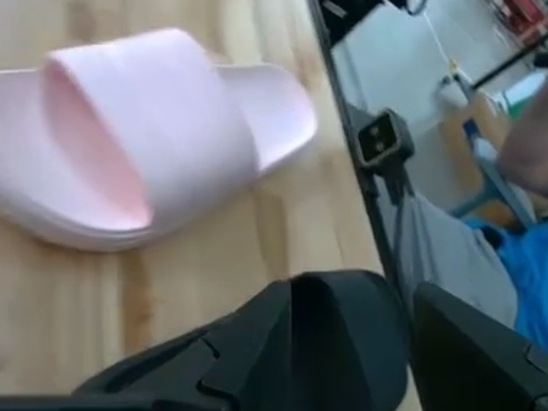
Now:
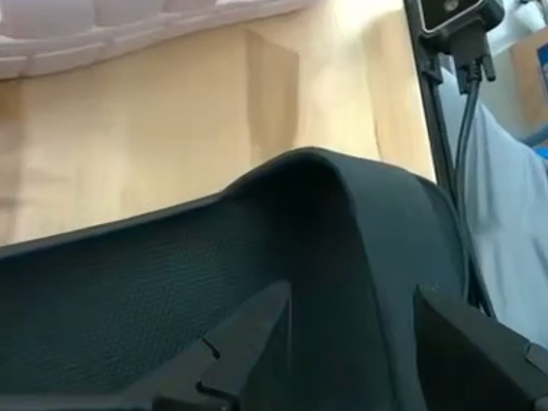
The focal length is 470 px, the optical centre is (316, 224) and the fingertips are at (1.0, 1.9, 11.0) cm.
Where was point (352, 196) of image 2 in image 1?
[334, 293]
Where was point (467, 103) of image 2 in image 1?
[398, 212]
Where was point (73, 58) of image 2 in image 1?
[169, 231]
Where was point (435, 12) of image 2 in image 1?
[370, 151]
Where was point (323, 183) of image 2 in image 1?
[318, 292]
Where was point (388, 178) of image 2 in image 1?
[355, 282]
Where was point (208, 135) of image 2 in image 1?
[239, 261]
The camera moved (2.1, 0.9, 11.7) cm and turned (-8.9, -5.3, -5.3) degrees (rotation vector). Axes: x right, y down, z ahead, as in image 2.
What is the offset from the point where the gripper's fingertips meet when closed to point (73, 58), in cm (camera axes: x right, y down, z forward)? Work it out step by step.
In image 1: (169, 231)
Lens distortion: small
Without the rotation = (169, 231) rotated by (8.9, 5.3, 5.3) degrees = (217, 147)
Parallax in x = 217 - 73 = 144 px
Pixels from centre = 217 - 316 = -99 px
Depth = (focal length * move right - pixels from centre * move ahead) / parallax = (470 * 2.1 - (-99) * 11.7) / 144 = (987 - (-1158.3)) / 144 = 2145.3 / 144 = 14.9 cm
Right of the camera = (x - centre x) * depth / focal length = (73 - 316) * 14.9 / 470 = -7.7 cm
Down from the camera = (y - centre y) * depth / focal length = (58 - 224) * 14.9 / 470 = -5.3 cm
Offset = (right, down, depth) - fingertips = (-7.7, -5.3, 14.9) - (1.0, 1.9, 11.0) = (-8.7, -7.2, 3.9) cm
Between the fingers? no
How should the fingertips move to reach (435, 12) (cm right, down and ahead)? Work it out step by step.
In image 1: (370, 151)
Lens distortion: small
Without the rotation = (370, 151) rotated by (8.9, 5.3, 5.3) degrees = (428, 80)
Parallax in y = 80 - 12 = 68 px
Pixels from centre = 80 - 224 = -144 px
Depth = (focal length * move down - pixels from centre * move ahead) / parallax = (470 * 0.9 - (-144) * 11.7) / 68 = (423 - (-1684.8)) / 68 = 2107.8 / 68 = 31.0 cm
Right of the camera = (x - centre x) * depth / focal length = (435 - 316) * 31.0 / 470 = 7.8 cm
Down from the camera = (y - centre y) * depth / focal length = (12 - 224) * 31.0 / 470 = -14.0 cm
Offset = (right, down, depth) - fingertips = (7.8, -14.0, 31.0) - (1.0, 1.9, 11.0) = (6.8, -15.9, 20.0) cm
Between the fingers? no
